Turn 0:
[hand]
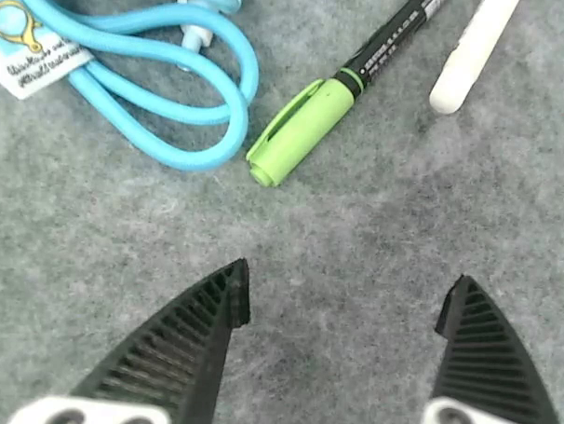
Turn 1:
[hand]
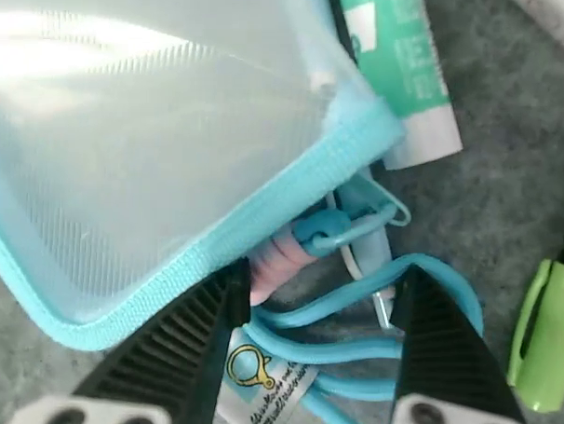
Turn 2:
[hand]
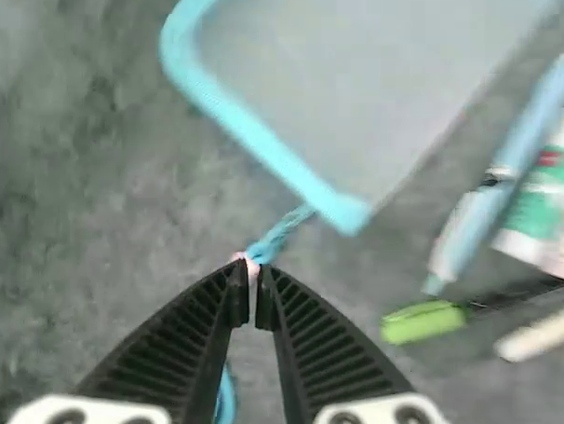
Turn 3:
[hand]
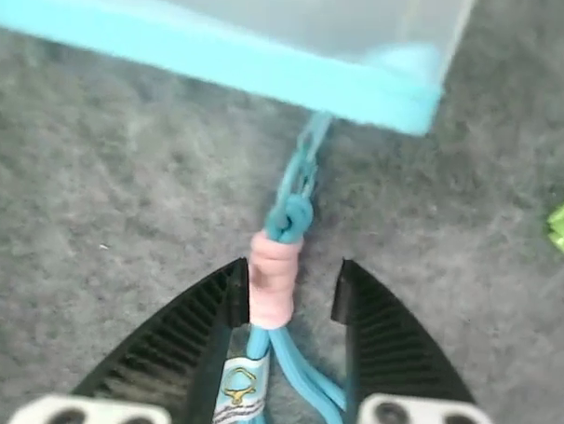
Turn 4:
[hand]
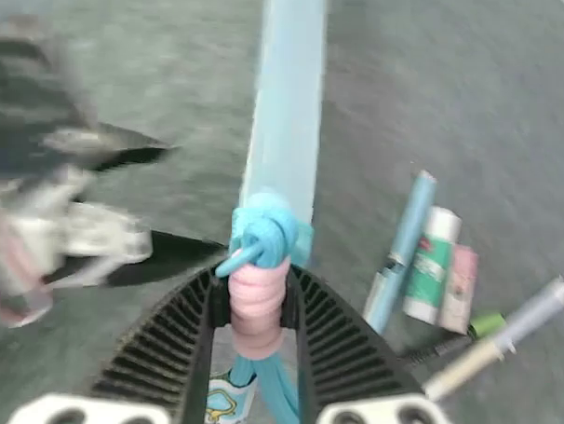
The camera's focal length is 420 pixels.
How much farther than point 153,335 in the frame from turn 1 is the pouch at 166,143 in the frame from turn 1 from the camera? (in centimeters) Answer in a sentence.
The extra depth of the pouch at 166,143 in the frame from turn 1 over point 153,335 in the frame from turn 1 is 3.9 cm.
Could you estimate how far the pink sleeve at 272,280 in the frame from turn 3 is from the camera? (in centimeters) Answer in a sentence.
The pink sleeve at 272,280 in the frame from turn 3 sits 12.4 cm from the camera.
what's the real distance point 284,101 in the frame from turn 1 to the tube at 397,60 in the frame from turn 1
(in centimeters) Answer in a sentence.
The straight-line distance between point 284,101 in the frame from turn 1 and the tube at 397,60 in the frame from turn 1 is 3.4 cm.
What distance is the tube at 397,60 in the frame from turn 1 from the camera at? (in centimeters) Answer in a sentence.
The distance from the camera to the tube at 397,60 in the frame from turn 1 is 10.7 cm.
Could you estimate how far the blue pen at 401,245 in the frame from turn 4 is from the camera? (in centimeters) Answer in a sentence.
Looking through the camera, the blue pen at 401,245 in the frame from turn 4 is about 32.2 cm away.
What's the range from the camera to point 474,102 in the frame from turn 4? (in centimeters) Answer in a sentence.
The depth of point 474,102 in the frame from turn 4 is 34.7 cm.
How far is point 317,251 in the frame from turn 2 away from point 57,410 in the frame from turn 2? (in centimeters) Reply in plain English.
Straight-line distance, point 317,251 in the frame from turn 2 to point 57,410 in the frame from turn 2: 15.7 cm.
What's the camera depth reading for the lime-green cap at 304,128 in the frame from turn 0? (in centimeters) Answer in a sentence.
The lime-green cap at 304,128 in the frame from turn 0 appears at a camera distance of 13.1 cm.
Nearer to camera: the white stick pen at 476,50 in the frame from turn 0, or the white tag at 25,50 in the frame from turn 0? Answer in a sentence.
Of the white tag at 25,50 in the frame from turn 0 and the white stick pen at 476,50 in the frame from turn 0, the one nearer the lens is the white tag.
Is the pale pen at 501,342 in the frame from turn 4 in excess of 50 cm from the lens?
no
